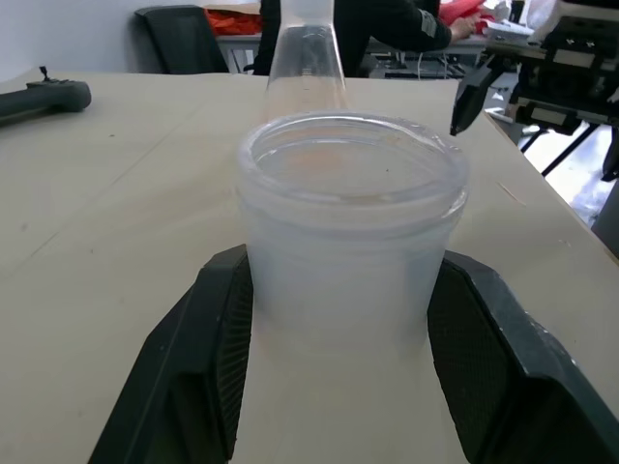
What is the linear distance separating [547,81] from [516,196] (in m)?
0.137

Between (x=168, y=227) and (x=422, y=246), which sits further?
(x=168, y=227)

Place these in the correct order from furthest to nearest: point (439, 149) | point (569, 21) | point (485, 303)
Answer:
1. point (569, 21)
2. point (439, 149)
3. point (485, 303)

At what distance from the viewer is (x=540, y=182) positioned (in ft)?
1.225

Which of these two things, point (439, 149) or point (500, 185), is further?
point (500, 185)

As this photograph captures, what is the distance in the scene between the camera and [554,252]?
28.0 centimetres

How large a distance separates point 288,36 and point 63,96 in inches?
14.83

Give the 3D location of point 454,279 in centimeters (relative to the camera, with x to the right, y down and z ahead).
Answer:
(2.8, 0.9, 7.5)

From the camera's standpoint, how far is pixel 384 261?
0.071m

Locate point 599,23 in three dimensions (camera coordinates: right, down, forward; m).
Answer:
(0.166, -0.121, 0.218)

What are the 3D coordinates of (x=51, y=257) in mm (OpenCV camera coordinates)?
(-178, 17, 261)

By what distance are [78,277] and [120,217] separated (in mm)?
73

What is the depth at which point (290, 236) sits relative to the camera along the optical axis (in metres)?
0.071

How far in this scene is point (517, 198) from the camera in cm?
34.6

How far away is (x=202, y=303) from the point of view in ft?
0.217

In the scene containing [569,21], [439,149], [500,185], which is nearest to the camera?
[439,149]

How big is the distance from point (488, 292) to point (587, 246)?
28.2 cm

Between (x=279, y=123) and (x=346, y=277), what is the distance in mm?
47

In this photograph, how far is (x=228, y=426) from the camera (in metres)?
0.067

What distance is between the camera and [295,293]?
0.078 m

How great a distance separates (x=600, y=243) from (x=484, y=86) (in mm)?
170

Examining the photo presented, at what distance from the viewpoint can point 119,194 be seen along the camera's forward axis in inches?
13.16

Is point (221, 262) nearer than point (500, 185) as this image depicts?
Yes
